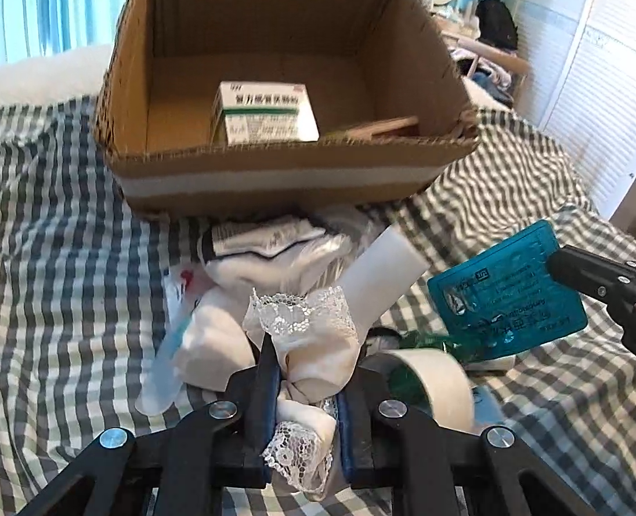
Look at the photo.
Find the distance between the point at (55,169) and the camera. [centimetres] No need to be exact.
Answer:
28
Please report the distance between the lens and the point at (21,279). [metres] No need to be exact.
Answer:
0.22
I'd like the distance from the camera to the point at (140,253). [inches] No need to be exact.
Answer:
11
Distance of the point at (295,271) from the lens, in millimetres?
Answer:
189
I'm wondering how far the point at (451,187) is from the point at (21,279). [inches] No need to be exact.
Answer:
17
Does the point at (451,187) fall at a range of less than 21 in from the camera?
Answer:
Yes
